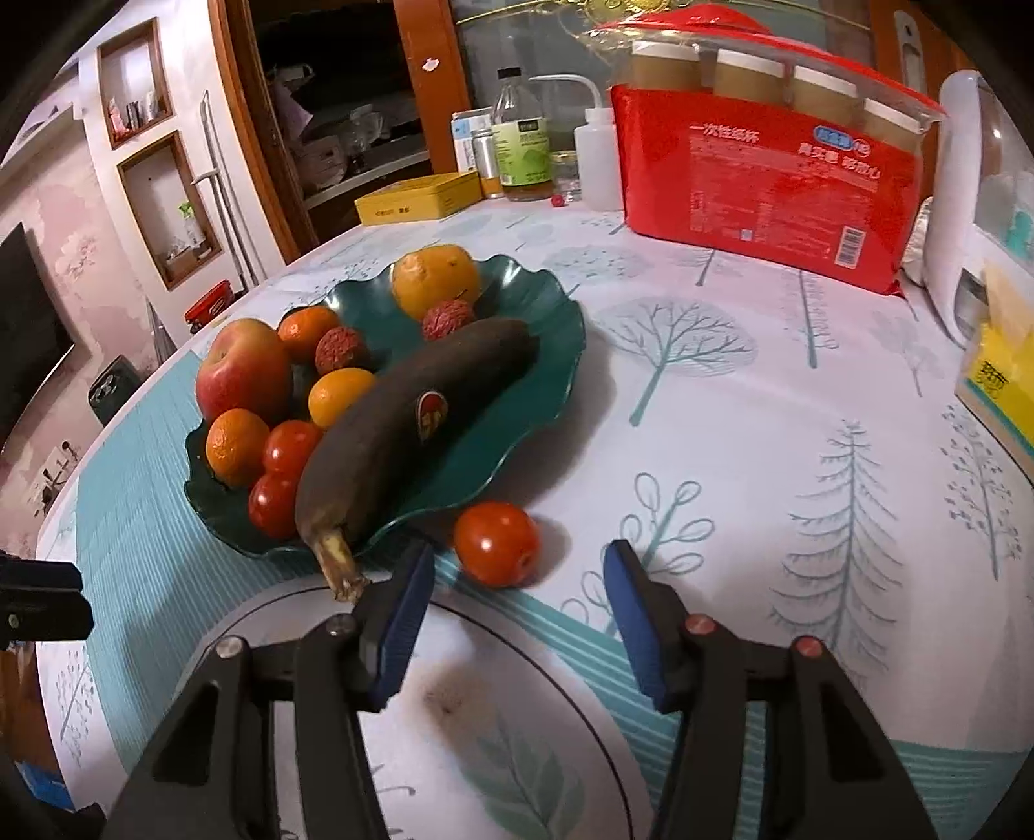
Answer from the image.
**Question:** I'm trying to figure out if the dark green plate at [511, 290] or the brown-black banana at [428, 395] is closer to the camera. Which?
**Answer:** the brown-black banana

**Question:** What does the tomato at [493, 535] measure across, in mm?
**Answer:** 28 millimeters

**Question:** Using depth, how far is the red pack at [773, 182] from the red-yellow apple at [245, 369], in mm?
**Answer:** 388 millimeters

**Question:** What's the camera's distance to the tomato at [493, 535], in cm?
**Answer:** 12.1 centimeters

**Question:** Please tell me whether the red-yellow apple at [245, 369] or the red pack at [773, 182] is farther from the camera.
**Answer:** the red pack

